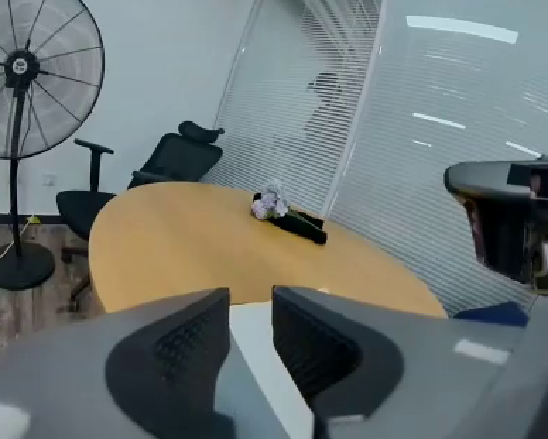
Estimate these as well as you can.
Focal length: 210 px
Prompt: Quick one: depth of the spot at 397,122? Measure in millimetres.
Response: Looks like 877 mm.

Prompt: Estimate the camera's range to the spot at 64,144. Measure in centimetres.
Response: The spot at 64,144 sits about 99.0 cm away.

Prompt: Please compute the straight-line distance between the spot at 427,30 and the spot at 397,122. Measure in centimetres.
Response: My estimate is 54.0 cm.

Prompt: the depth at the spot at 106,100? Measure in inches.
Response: I'd estimate 41.3 in.

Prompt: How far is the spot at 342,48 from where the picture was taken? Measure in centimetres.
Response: 96.9 cm from the camera.

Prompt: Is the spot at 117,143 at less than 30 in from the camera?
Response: Nope

